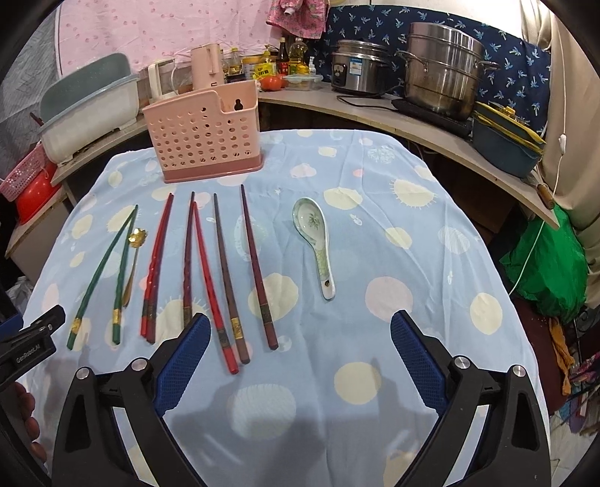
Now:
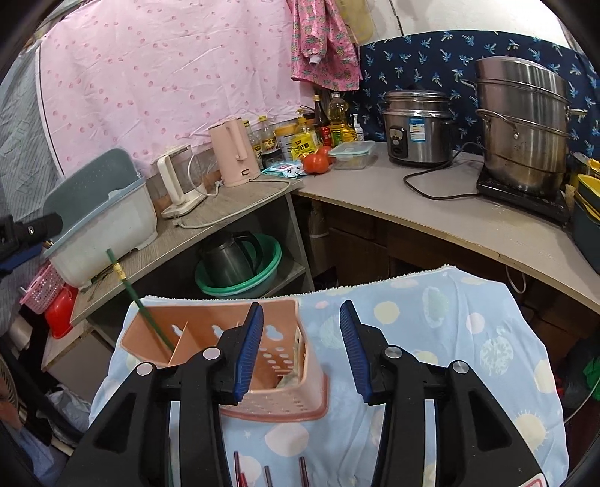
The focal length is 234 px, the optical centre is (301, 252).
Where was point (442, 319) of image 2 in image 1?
[341, 137]
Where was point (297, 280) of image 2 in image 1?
hidden
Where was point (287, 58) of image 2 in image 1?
[266, 7]
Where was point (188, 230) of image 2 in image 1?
hidden
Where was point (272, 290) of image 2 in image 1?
hidden
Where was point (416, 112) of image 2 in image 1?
[359, 55]
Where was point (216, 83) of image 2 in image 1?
[204, 17]
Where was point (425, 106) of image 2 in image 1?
[367, 52]
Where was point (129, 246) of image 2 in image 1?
[113, 125]
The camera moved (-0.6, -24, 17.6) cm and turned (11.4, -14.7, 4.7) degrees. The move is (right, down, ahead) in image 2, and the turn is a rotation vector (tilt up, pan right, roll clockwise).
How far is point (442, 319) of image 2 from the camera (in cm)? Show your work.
Match in image 1: (341, 137)
Lens distortion: too large to triangulate
Depth ≈ 25.1 cm
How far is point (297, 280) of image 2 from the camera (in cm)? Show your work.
Match in image 1: hidden, so can't triangulate
Depth ≈ 92.1 cm
